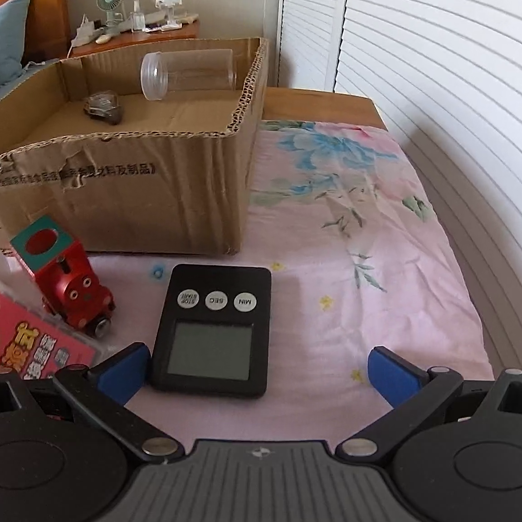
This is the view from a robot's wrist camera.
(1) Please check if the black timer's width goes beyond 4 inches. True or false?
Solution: False.
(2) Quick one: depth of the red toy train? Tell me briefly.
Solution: About 5.0 inches from the camera.
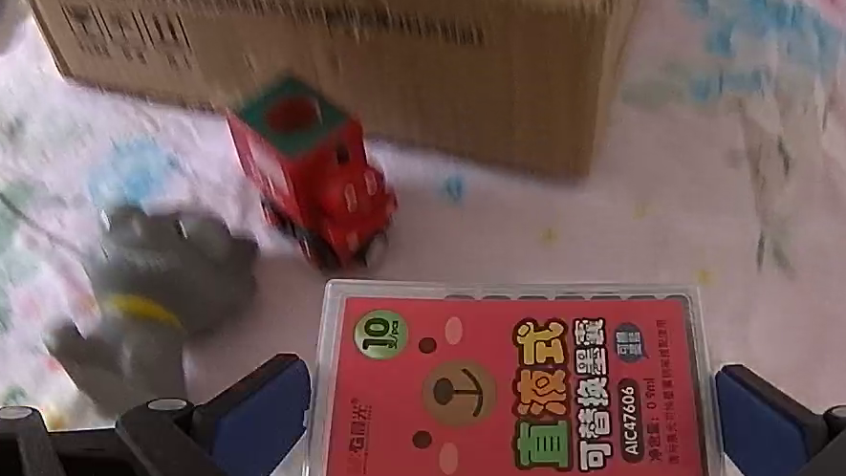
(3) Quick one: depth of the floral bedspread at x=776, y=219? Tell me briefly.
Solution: About 9.6 inches from the camera.
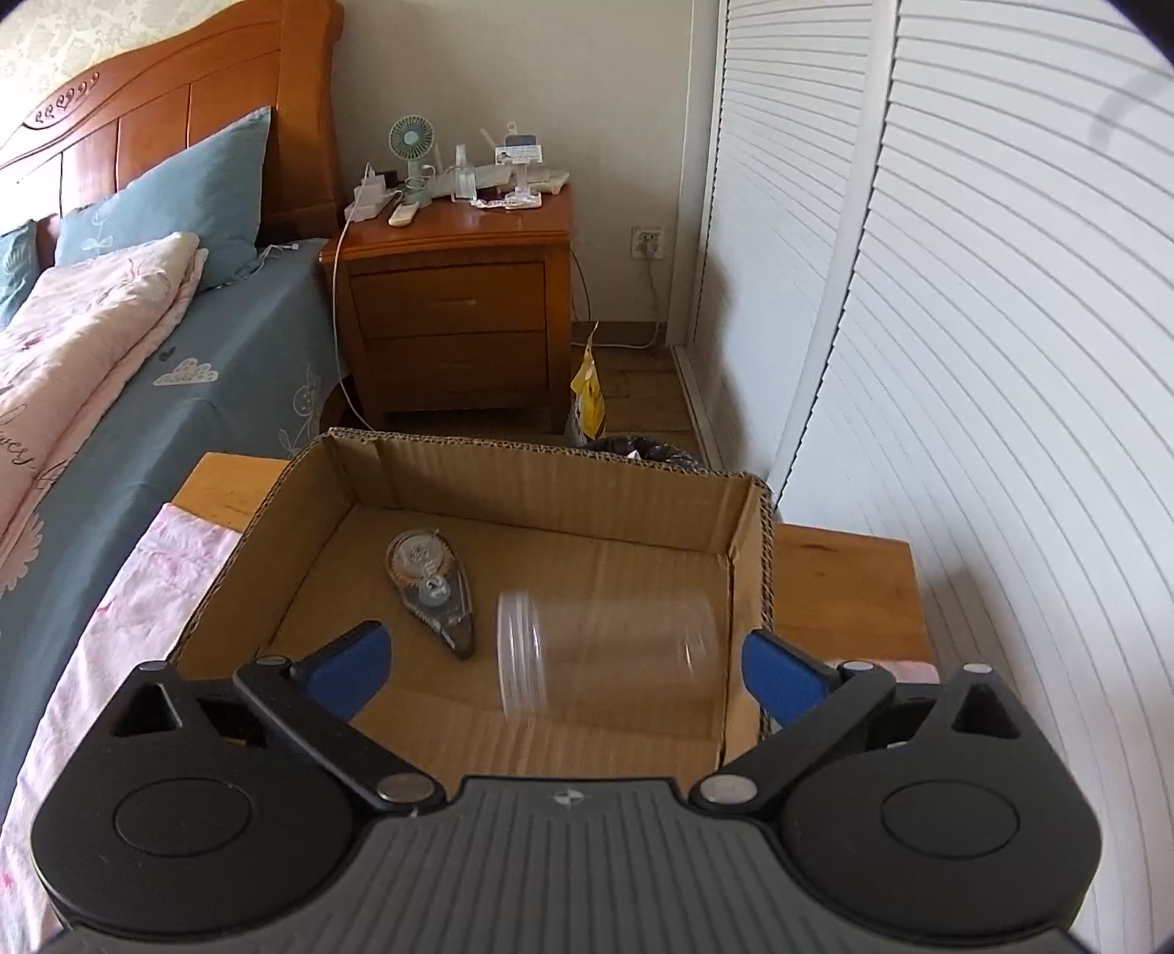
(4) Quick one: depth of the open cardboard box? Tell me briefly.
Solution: About 11.3 inches from the camera.
